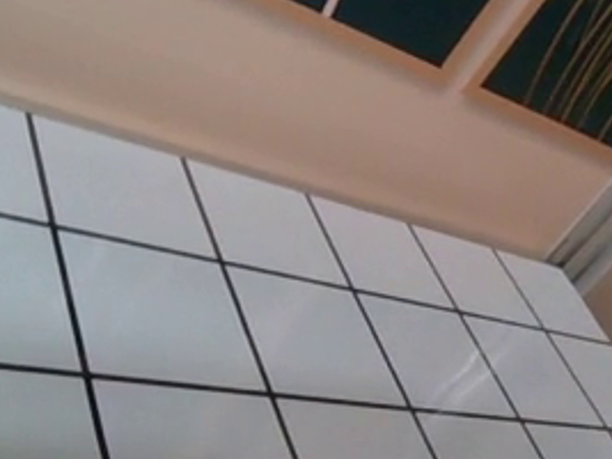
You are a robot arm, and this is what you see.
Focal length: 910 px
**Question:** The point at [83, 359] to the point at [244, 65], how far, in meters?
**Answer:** Straight line: 0.266 m.

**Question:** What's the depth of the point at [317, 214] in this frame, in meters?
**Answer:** Roughly 0.649 m from the viewpoint.

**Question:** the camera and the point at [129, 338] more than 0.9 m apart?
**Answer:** no

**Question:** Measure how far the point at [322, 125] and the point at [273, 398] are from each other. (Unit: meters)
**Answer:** My estimate is 0.264 m.

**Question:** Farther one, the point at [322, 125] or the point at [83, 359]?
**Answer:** Probably the point at [322, 125].

